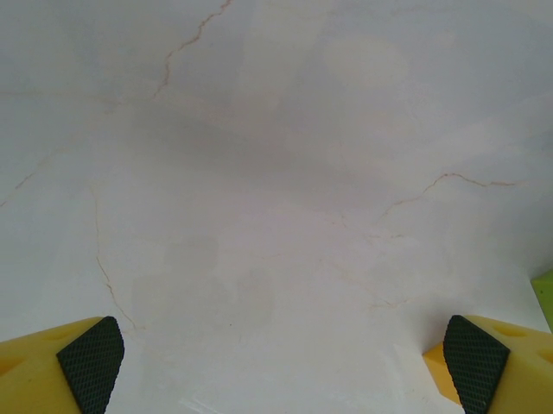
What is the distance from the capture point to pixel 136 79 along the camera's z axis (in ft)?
0.716

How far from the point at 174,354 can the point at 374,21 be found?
0.926 feet

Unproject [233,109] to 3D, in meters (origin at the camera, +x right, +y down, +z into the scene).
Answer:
(-0.029, -0.066, 0.231)

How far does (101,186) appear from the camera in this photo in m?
0.205

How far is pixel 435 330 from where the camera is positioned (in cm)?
24.6

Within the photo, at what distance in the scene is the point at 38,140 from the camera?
201 mm

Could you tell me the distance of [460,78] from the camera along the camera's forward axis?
0.281 m

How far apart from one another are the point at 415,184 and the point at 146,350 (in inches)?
8.54

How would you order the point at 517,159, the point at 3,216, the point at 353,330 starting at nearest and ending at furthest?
the point at 3,216 → the point at 353,330 → the point at 517,159

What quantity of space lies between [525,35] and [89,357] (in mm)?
402

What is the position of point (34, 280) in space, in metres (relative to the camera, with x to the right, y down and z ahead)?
(-0.138, 0.042, 0.191)

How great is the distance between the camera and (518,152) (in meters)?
0.287

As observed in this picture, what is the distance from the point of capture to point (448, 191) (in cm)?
26.4

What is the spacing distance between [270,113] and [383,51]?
0.361ft

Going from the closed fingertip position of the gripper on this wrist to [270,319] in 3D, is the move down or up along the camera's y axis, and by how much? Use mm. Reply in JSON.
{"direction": "down", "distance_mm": 38}

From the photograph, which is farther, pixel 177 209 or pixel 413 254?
pixel 413 254

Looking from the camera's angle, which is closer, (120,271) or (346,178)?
(120,271)

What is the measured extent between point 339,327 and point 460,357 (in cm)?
15.0

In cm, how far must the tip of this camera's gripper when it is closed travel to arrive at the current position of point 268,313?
13.0

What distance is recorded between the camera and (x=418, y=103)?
268mm

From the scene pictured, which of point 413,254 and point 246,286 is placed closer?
point 246,286

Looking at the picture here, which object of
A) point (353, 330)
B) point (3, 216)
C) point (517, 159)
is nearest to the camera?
point (3, 216)

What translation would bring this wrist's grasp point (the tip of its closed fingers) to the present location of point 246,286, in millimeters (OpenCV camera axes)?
(-21, 17, 124)

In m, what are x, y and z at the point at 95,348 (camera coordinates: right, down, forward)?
(-0.044, 0.035, 0.082)

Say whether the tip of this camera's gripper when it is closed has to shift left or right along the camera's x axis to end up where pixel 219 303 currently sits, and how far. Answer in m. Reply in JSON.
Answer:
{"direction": "left", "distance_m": 0.038}

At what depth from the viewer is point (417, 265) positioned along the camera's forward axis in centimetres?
24.9

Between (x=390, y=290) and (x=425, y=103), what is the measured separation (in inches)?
5.90
